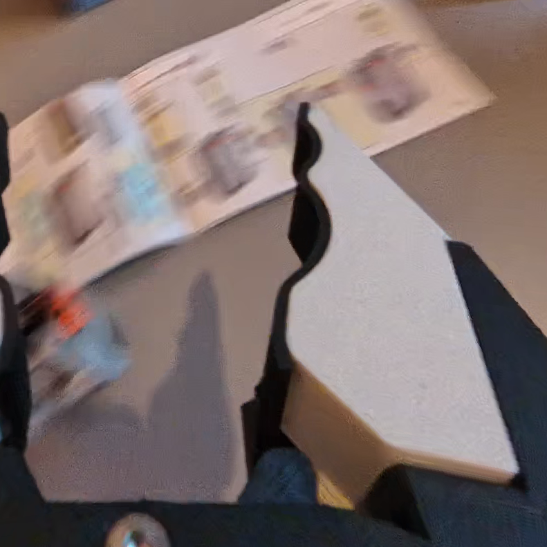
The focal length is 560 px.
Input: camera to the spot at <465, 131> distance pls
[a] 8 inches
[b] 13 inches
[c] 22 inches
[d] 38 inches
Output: b
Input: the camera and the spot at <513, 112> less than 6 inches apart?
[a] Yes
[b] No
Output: b
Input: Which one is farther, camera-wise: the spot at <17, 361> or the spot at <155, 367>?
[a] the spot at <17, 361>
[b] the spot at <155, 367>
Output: b
